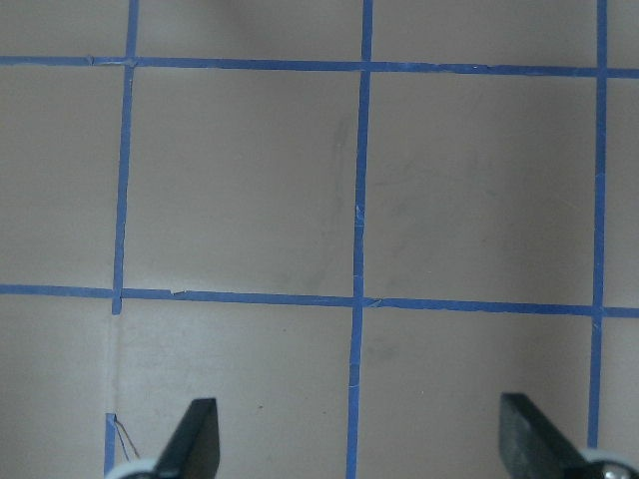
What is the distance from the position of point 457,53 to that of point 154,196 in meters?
0.341

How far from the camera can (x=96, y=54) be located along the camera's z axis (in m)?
0.481

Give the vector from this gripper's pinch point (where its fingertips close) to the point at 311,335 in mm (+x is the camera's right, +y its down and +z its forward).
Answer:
(-22, 40, 309)

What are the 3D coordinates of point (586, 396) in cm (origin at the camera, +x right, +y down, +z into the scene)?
(26.3, 15.6, 46.0)

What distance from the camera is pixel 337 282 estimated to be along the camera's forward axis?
0.470 metres

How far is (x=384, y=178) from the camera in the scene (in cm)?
47.0

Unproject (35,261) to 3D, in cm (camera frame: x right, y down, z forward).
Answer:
(-29.6, 2.3, 48.0)

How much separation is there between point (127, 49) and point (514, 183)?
0.419m

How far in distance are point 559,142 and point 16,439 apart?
0.634 m

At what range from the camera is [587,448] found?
1.505 feet

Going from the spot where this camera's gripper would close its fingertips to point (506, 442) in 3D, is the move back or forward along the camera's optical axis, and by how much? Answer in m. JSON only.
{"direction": "back", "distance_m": 0.020}

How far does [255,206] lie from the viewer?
473 millimetres

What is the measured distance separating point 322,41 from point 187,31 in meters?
0.141

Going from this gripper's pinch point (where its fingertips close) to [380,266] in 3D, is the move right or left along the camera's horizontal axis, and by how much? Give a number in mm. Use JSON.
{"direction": "right", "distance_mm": 48}

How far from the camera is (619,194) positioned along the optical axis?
0.462 metres

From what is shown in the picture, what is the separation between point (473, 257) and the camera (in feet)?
1.528

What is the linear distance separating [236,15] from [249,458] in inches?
17.83

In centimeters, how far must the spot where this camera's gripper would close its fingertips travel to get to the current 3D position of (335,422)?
33.2

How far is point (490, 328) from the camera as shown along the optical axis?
46.4cm

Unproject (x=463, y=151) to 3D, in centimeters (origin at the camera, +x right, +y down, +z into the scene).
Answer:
(14.3, -8.9, 46.8)

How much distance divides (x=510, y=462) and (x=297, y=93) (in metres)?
0.408

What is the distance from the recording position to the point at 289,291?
0.471 m
